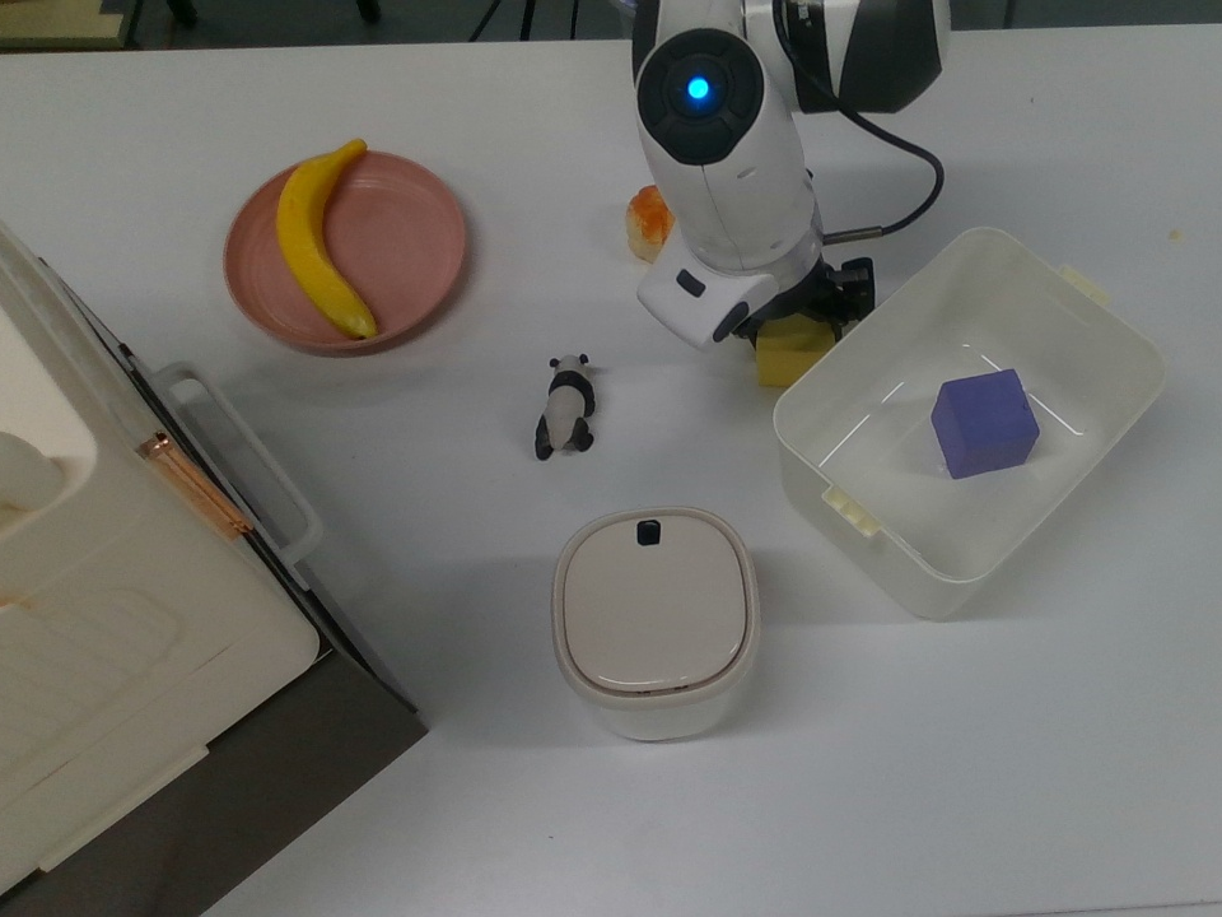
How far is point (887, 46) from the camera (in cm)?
63.6
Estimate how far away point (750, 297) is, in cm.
72.6
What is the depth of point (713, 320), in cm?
72.4
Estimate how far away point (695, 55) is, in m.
0.597
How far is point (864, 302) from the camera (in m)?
0.849
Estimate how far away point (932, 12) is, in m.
0.641
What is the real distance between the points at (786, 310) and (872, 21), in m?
0.218
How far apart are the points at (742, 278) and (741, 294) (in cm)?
1.0
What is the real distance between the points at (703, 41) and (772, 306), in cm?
22.1
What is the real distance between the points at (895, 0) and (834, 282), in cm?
23.6
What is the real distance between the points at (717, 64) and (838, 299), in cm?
30.9
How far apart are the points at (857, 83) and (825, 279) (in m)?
0.184
